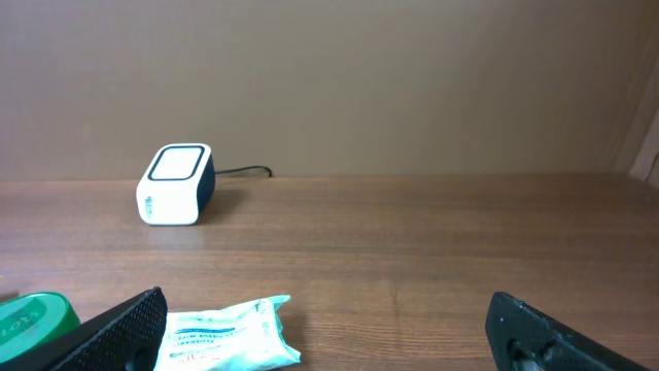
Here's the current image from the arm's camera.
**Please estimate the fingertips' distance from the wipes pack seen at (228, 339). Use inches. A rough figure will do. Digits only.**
8

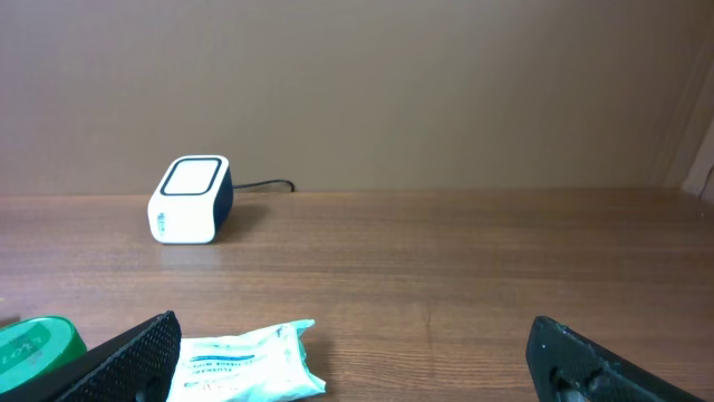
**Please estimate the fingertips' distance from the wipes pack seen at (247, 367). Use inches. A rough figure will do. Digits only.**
8

